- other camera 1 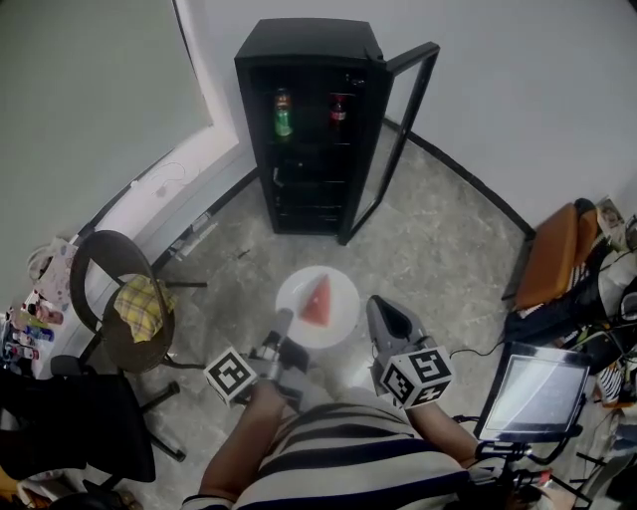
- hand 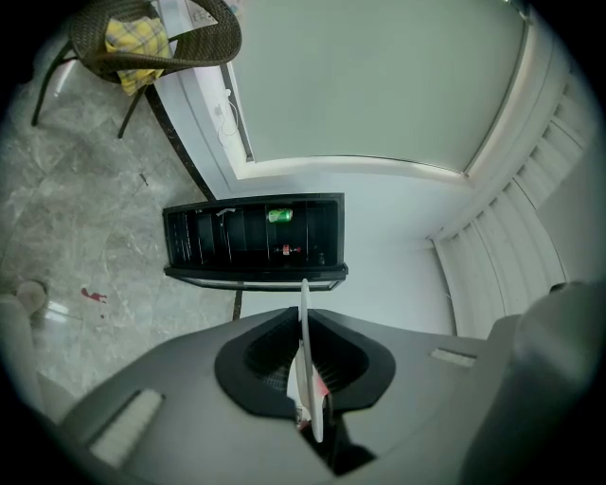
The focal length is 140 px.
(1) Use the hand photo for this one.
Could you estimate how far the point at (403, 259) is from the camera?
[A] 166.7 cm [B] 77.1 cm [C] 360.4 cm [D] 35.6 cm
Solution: A
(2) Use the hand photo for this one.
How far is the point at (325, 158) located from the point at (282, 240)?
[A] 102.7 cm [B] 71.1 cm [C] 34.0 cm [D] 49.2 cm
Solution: B
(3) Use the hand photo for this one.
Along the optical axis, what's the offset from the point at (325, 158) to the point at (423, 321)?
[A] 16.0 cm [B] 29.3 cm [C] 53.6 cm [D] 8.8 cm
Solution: B
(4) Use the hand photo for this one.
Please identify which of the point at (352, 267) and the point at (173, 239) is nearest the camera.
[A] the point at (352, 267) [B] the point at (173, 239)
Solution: B
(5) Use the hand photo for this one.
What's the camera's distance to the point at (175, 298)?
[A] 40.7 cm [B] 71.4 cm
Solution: B
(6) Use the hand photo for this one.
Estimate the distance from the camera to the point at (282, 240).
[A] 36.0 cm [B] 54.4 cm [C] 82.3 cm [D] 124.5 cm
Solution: C
